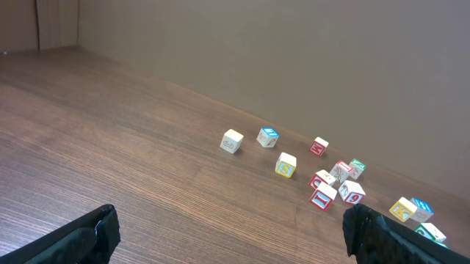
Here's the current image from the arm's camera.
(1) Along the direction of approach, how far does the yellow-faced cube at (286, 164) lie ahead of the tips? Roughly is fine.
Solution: About 29 centimetres.
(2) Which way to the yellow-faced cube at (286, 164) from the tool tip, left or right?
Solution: Hmm, right.
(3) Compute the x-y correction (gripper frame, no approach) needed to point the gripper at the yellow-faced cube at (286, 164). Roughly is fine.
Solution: Move 9 centimetres right and 17 centimetres down.
